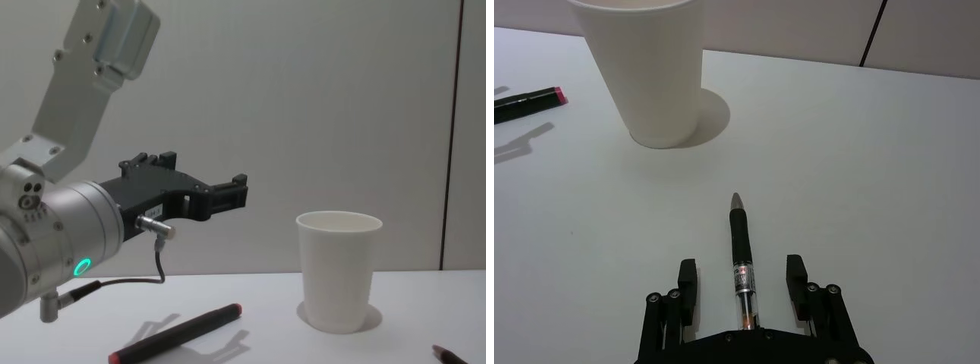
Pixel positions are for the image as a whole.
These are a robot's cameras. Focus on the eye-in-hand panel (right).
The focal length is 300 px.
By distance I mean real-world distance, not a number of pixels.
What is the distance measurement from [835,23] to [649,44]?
0.779 feet

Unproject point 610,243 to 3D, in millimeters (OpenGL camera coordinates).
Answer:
(-81, -40, -194)

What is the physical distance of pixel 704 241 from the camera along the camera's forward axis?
19.9 cm

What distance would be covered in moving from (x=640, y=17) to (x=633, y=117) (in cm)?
7.9

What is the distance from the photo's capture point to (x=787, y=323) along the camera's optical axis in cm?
17.0

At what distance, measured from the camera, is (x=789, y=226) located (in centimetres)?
21.1

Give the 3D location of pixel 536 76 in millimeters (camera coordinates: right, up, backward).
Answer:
(-210, 112, -313)

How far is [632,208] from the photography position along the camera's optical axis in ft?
0.695

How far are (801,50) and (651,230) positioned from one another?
0.278 metres

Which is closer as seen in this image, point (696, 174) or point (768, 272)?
point (768, 272)

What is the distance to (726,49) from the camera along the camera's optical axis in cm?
36.7

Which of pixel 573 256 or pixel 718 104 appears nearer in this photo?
pixel 573 256

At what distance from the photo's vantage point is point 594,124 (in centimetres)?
26.7

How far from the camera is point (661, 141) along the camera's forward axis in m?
0.247

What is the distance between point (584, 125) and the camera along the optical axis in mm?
266

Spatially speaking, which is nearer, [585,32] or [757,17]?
[585,32]

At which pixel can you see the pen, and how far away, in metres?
(739, 243), 0.185 metres

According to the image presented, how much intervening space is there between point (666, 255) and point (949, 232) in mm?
203
